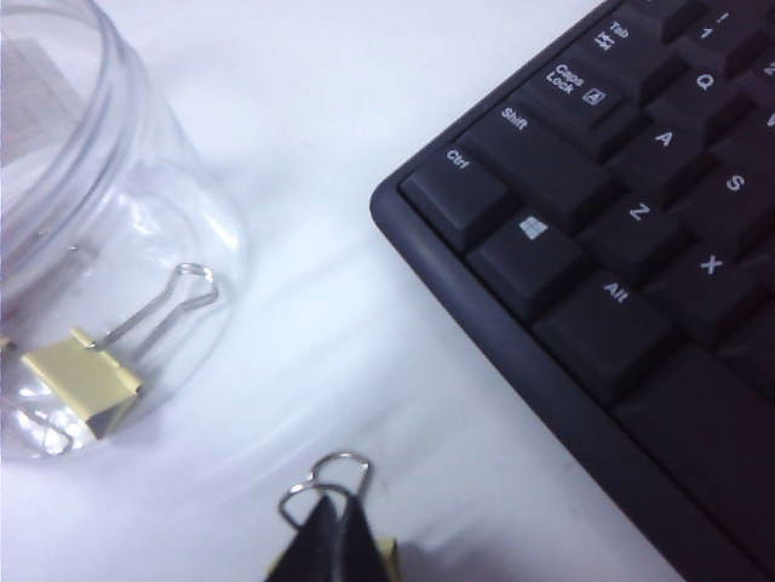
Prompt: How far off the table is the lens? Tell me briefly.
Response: It's 13.4 centimeters up.

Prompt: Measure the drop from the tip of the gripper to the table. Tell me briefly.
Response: The tips are 3.4 centimeters up.

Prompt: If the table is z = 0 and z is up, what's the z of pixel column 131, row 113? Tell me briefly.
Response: It's 6.1 centimeters up.

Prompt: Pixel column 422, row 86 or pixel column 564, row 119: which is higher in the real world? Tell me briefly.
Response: Pixel column 564, row 119 is higher.

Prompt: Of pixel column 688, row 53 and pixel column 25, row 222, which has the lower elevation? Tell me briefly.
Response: It's pixel column 688, row 53.

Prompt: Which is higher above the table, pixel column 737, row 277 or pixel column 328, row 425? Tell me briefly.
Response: Pixel column 737, row 277 is higher.

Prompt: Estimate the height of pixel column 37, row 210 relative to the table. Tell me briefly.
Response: It's 6.6 centimeters up.

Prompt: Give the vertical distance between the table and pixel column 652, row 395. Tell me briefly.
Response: Its height is 2.1 centimeters.

